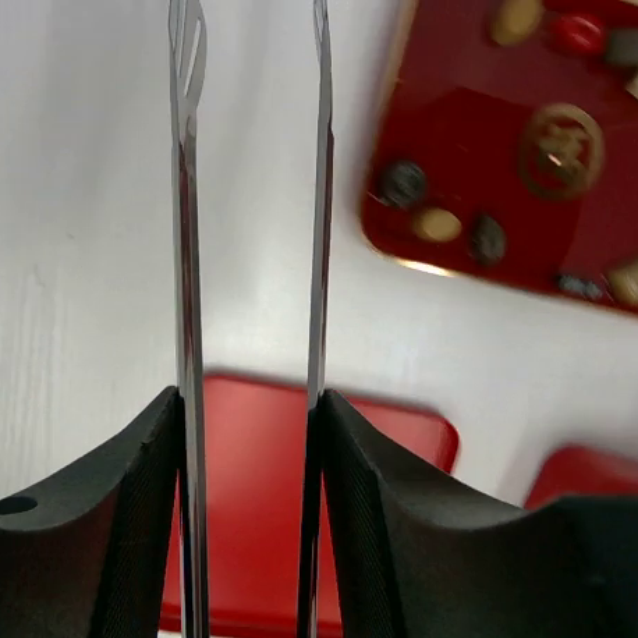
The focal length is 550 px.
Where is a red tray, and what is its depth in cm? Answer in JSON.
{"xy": [255, 421], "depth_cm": 35.1}
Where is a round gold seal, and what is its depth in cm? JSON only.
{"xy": [562, 142], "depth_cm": 32.7}
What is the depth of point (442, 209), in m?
0.319
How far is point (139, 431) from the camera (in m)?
0.111
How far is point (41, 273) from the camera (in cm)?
31.7
